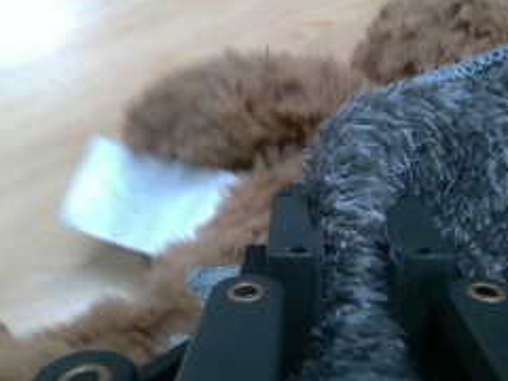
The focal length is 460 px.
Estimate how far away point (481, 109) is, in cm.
12.1
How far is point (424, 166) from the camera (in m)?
0.118
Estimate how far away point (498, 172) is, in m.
0.115
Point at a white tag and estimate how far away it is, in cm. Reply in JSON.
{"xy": [140, 204], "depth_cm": 19.7}
